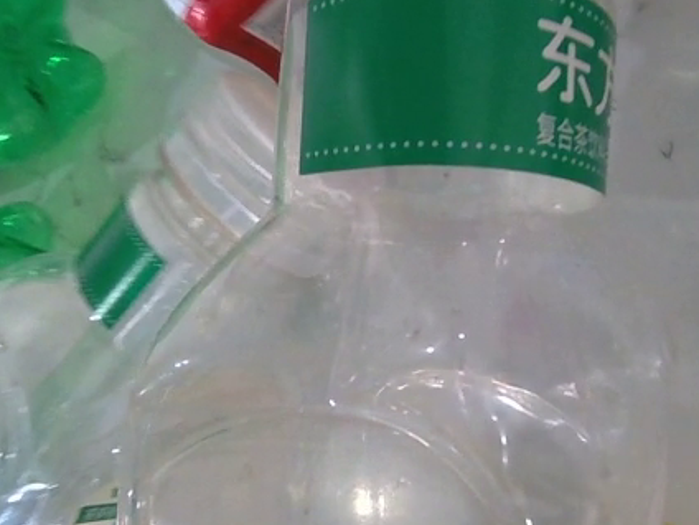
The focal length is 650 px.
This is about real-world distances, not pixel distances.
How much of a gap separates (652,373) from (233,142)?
8.2 cm

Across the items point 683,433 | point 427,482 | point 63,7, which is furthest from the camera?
point 63,7

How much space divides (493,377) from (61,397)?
0.091m

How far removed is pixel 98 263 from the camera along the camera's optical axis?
12.5 centimetres

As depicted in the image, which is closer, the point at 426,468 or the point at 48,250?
the point at 426,468

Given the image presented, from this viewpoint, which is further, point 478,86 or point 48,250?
point 48,250

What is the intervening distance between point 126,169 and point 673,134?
153 mm

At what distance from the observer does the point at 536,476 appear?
6.1cm

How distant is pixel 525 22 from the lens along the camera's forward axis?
74 millimetres

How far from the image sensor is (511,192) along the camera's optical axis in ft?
0.239

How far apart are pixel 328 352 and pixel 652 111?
0.288ft

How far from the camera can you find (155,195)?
0.121 metres

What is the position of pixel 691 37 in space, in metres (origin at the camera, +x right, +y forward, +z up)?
(0.063, 0.120, 0.041)

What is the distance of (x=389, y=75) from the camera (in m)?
0.075

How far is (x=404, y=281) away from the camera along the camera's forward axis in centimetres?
7.1

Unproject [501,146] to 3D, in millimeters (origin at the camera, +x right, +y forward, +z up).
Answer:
(17, 72, 13)

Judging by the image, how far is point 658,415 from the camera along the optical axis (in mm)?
105
